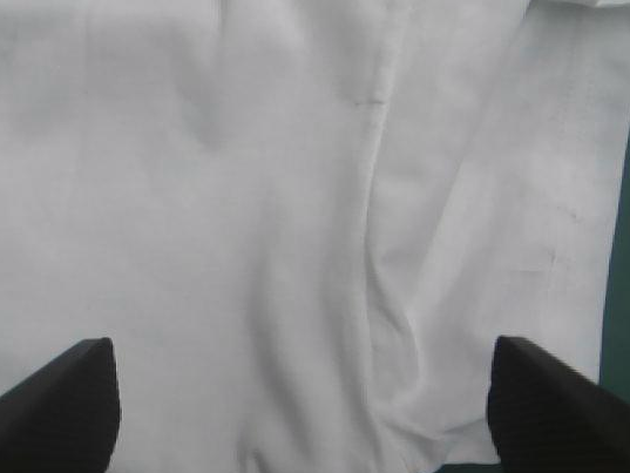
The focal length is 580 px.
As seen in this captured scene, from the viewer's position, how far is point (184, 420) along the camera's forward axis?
0.221m

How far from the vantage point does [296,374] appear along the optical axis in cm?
21.6

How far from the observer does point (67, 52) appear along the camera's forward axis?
0.736 feet

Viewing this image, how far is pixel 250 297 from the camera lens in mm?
218

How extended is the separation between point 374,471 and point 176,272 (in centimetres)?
10.3

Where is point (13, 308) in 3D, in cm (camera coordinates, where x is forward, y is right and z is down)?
(22.7, -11.9, 2.8)

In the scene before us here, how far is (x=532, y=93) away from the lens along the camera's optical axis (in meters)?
0.205

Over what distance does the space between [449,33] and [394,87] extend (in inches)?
0.99

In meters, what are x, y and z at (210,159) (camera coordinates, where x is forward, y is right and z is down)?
(0.219, -0.040, -0.030)

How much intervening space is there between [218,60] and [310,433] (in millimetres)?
143

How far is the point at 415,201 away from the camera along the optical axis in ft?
0.685

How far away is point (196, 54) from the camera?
21.9 centimetres

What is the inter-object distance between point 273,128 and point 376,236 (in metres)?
0.055

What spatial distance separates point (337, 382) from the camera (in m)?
0.214

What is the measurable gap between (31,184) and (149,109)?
5.6cm

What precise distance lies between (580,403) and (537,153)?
0.130m

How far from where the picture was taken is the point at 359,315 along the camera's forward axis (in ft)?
0.697

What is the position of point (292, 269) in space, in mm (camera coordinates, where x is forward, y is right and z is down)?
(215, -8, 12)
